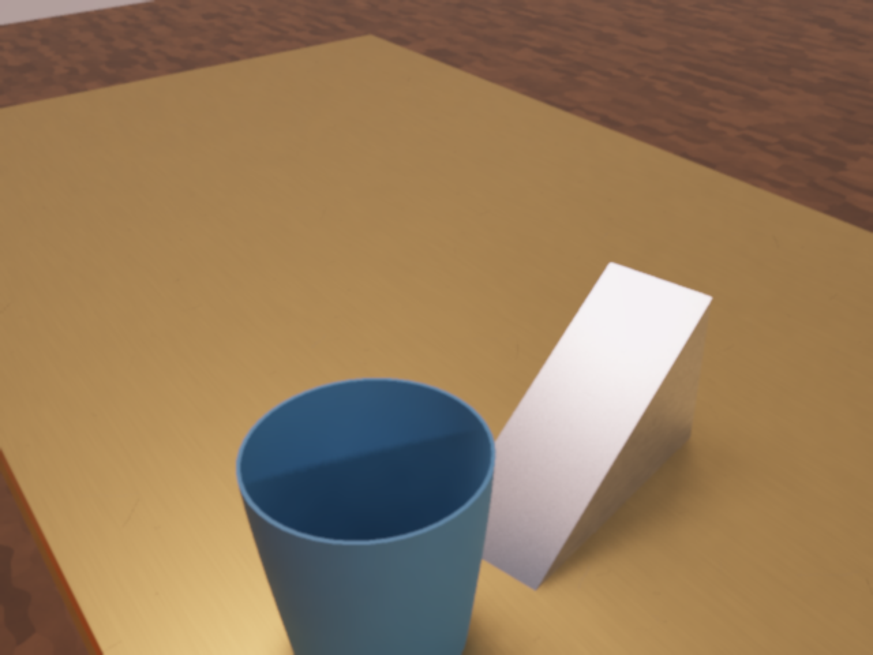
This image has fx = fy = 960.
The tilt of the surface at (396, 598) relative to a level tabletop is 84 degrees.
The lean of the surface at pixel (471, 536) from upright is 5 degrees.
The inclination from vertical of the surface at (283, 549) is 4 degrees.
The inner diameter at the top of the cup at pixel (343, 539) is 8.7 centimeters.
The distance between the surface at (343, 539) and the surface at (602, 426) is 12.2 centimeters.
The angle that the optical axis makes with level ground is 32 degrees.
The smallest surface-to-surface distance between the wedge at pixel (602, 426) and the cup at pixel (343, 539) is 2.0 centimeters.
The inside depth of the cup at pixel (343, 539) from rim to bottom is 8.1 centimeters.
